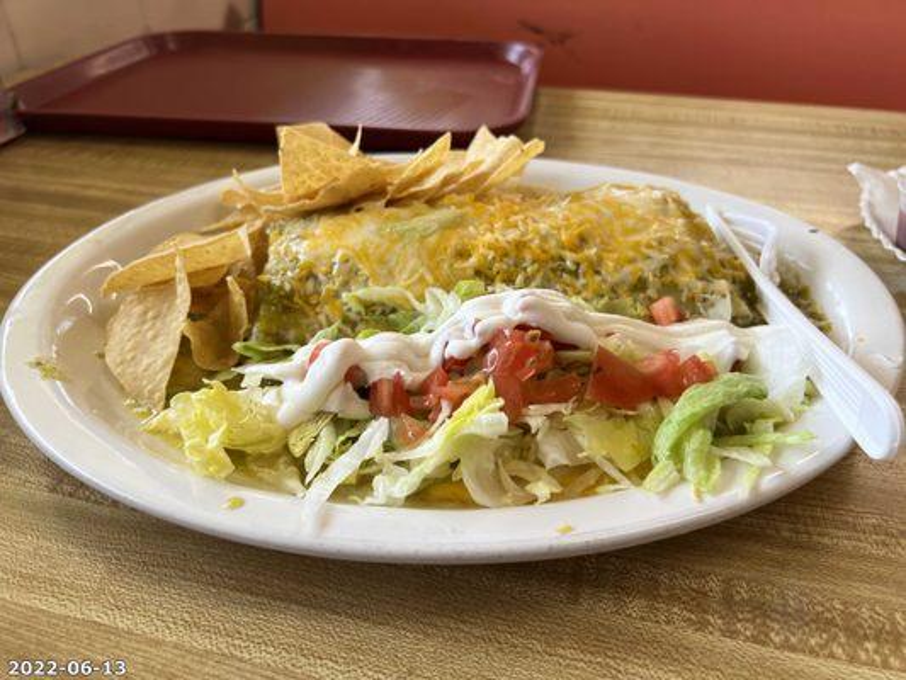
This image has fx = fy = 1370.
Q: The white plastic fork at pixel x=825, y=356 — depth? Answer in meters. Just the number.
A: 0.520
